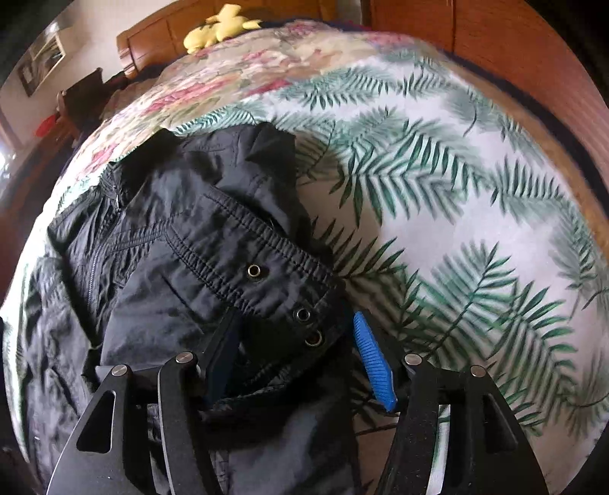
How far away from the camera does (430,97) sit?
0.722 feet

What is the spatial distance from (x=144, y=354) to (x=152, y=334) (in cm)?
1.5

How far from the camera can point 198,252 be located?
0.415 ft

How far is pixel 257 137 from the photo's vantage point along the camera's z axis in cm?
22.7

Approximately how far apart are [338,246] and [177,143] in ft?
0.964

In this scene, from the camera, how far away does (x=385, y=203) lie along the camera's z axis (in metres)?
0.179

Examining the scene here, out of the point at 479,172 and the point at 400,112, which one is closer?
the point at 479,172

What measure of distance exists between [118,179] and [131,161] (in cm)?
3.3

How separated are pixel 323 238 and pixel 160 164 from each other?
0.260m

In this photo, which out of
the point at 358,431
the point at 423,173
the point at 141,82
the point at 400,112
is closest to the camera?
the point at 358,431

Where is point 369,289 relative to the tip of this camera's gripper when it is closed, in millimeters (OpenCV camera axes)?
(48, -11, 23)

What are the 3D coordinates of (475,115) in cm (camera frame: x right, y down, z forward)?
(21.3, -16.3, 18.2)

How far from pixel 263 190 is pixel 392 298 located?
0.113 metres

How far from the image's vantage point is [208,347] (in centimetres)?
8.1

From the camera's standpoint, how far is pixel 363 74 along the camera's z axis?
0.973 feet

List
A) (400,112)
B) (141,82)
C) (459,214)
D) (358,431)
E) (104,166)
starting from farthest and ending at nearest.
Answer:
(141,82) > (104,166) > (400,112) > (459,214) > (358,431)

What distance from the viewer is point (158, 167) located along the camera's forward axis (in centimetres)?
27.1

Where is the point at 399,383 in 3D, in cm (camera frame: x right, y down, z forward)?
(3.5, 4.4, 6.5)

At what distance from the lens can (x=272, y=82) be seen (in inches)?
15.44

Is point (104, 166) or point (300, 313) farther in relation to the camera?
point (104, 166)

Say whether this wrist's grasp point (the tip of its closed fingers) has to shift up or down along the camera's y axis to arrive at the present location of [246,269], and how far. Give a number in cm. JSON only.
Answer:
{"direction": "up", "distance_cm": 2.8}

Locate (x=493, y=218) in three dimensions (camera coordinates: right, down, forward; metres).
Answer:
(0.160, -0.028, 0.139)

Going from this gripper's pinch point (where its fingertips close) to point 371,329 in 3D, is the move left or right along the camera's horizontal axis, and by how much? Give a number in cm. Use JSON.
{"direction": "right", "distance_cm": 3.2}

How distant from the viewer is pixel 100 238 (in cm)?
24.0

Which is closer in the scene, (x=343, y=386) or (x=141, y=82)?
(x=343, y=386)

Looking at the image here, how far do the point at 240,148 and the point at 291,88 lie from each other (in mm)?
230

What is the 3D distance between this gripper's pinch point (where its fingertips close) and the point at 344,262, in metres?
0.057
